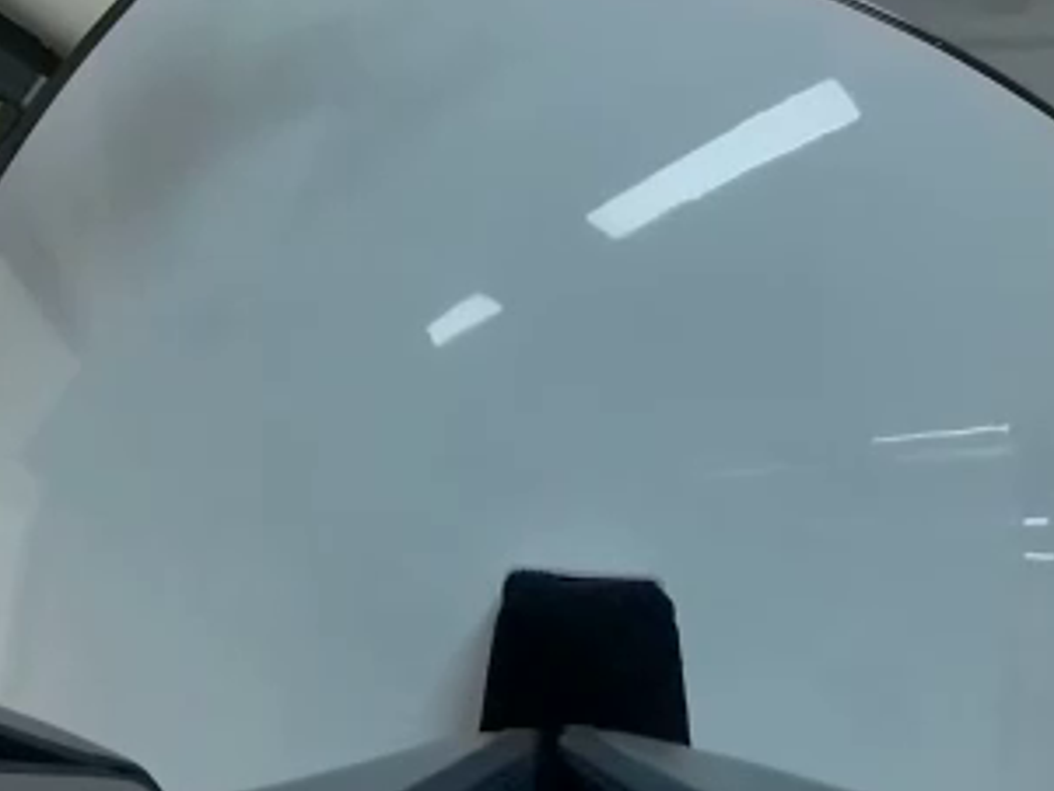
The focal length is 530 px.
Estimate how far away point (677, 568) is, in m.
0.20
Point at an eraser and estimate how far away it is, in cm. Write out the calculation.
Location: (586, 645)
Endpoints: (492, 649), (681, 662)
Size in the image = √((681 − 492)² + (662 − 649)²) = 189 px
Real size ≈ 6.0 cm
Distance from the camera = focal length × real size / size in the image = 530 × 6.0 / 189 = 16.8 cm
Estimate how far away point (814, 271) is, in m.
0.25
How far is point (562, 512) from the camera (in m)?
0.20
